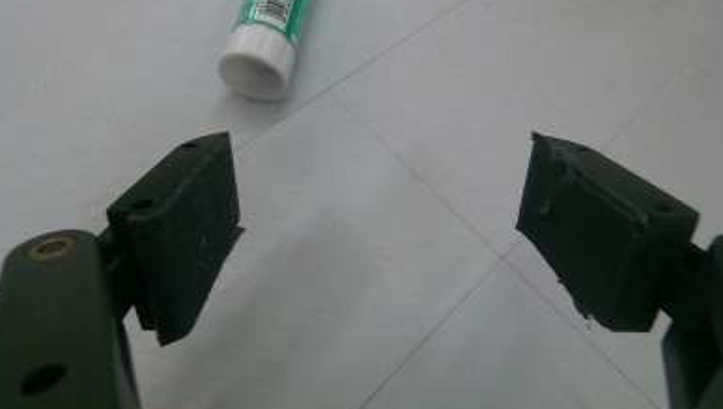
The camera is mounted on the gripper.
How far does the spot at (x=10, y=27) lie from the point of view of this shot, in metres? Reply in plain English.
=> The camera is separated from the spot at (x=10, y=27) by 0.156 metres.
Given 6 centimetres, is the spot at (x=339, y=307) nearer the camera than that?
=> no
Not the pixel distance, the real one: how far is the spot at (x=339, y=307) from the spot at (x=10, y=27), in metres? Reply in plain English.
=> The direct distance between the spot at (x=339, y=307) and the spot at (x=10, y=27) works out to 0.170 metres.
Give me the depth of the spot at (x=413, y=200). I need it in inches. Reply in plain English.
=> The estimated depth of the spot at (x=413, y=200) from the camera is 5.7 inches.
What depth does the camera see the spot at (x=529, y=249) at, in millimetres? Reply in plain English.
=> Measured from the camera, the spot at (x=529, y=249) is 143 millimetres away.
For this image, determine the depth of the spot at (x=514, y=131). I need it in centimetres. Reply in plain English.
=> In camera coordinates, the spot at (x=514, y=131) has a depth of 16.4 centimetres.
